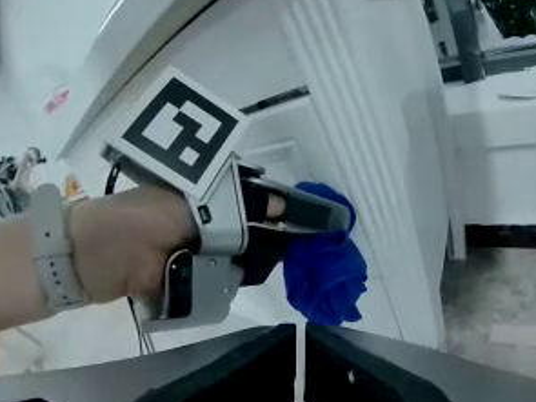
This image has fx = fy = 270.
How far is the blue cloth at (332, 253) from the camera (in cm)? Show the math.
True span: about 6.3 cm
Opposite edges: (286, 253), (360, 253)
Span in pixels = 360 - 286 = 74 px
Distance = focal length * true span / span in pixels = 270 * 6.3 / 74 = 23.0 cm
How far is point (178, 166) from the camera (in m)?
0.14
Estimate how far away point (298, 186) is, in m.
0.26
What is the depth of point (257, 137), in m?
0.26
